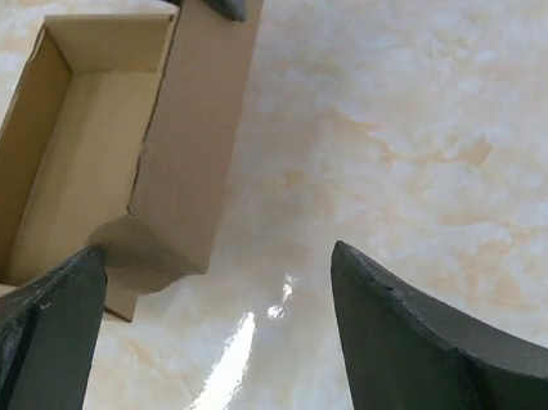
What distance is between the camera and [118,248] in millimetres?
149

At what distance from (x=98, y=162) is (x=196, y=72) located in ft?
0.494

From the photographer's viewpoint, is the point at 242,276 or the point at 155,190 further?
the point at 242,276

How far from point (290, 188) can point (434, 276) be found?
100 mm

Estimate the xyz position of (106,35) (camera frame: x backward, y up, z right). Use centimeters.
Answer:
(-29.4, 10.3, -10.2)

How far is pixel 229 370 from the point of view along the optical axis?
0.303 m

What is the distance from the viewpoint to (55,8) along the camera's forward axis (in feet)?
1.233

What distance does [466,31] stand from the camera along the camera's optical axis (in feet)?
1.104

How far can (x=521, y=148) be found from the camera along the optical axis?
0.316m

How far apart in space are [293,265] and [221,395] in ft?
0.289

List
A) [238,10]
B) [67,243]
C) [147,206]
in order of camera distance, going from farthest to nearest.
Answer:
[67,243] → [238,10] → [147,206]

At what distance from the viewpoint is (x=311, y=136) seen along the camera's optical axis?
331 mm

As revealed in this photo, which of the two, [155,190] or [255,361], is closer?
[155,190]

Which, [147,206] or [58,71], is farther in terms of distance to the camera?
[58,71]

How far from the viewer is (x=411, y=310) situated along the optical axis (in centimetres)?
9.9

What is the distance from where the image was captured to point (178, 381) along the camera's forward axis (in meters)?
0.304

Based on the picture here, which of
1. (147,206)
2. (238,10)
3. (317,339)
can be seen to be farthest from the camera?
(317,339)

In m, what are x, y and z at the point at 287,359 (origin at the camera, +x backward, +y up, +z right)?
(-0.301, -0.091, 0.007)

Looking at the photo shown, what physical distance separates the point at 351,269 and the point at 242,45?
113 mm

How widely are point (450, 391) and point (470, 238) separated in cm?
24.7

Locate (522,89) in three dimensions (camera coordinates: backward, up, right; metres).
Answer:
(-0.324, 0.073, 0.155)

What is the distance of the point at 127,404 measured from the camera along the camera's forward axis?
0.997 feet

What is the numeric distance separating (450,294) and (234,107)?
0.182 meters
